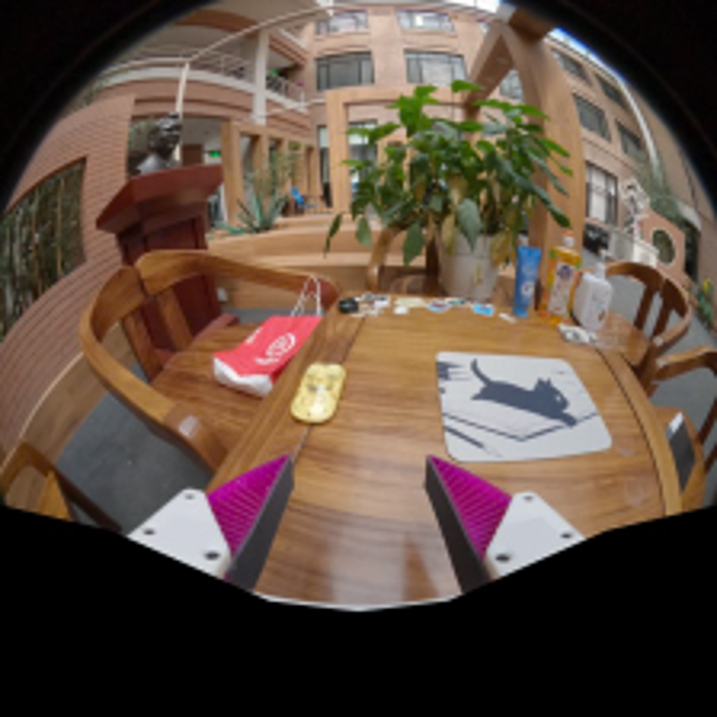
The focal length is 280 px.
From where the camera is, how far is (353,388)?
1.256 feet

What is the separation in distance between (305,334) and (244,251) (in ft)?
6.293

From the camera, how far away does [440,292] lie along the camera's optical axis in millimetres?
1096

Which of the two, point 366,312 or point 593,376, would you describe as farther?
point 366,312

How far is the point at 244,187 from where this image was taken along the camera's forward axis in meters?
4.691

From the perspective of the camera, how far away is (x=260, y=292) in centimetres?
199.9

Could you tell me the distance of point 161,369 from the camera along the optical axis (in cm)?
74.4

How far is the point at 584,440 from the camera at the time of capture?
0.264m

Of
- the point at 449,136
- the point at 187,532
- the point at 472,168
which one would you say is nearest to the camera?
the point at 187,532

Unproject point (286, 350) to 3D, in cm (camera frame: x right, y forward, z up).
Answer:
(-18.4, 69.9, 1.8)

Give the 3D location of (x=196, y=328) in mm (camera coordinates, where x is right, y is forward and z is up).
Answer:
(-1004, 1524, 182)

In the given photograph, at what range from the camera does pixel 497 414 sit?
1.059ft

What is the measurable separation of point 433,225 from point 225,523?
969 millimetres

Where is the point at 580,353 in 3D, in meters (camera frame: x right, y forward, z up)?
(0.442, 0.425, 0.008)

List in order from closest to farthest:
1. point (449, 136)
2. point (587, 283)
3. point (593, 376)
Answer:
1. point (593, 376)
2. point (587, 283)
3. point (449, 136)

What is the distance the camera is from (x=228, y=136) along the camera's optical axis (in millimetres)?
3632

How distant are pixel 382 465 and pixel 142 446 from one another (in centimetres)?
120.0

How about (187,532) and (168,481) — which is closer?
(187,532)

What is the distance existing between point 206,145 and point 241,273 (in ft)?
26.668

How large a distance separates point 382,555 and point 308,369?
0.891 ft

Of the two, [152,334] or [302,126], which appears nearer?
[152,334]

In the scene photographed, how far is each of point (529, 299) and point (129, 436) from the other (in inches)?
63.17

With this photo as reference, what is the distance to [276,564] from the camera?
0.185 metres
